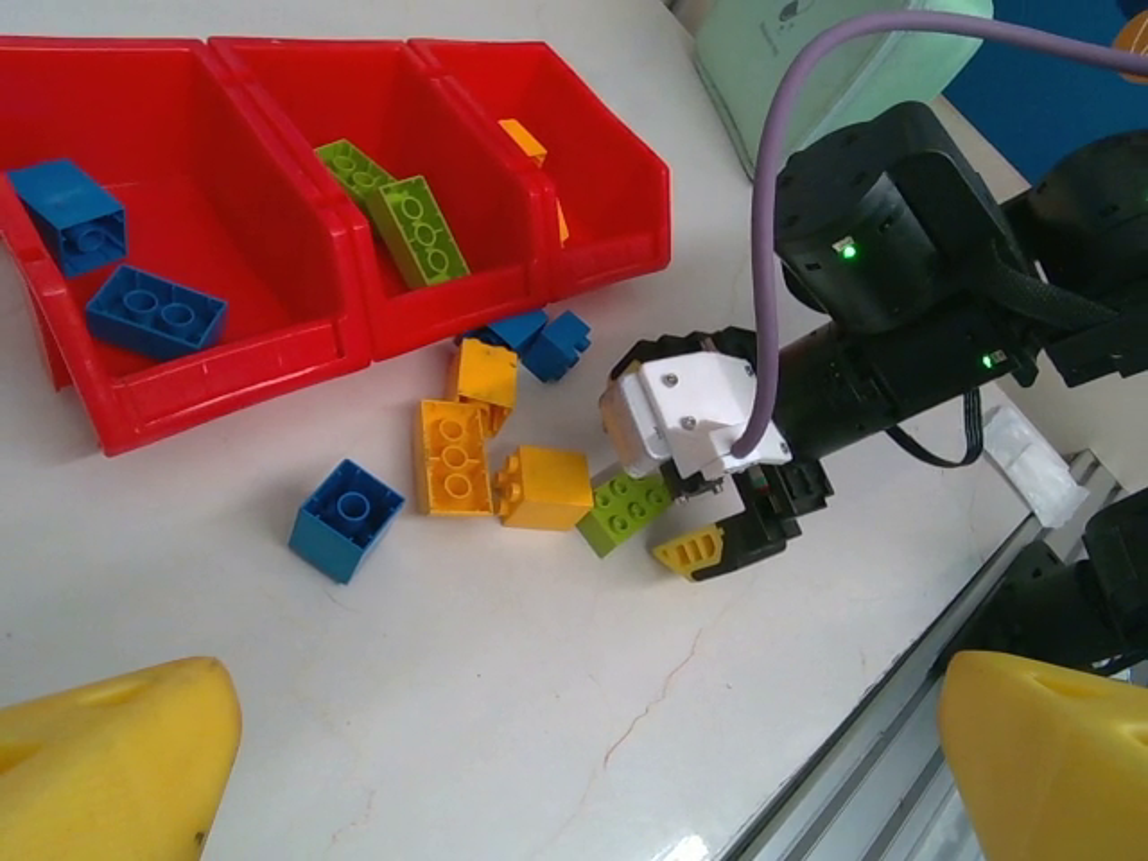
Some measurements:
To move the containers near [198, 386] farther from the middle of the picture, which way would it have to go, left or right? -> left
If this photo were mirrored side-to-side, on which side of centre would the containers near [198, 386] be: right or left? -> right
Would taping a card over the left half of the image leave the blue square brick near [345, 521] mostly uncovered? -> no
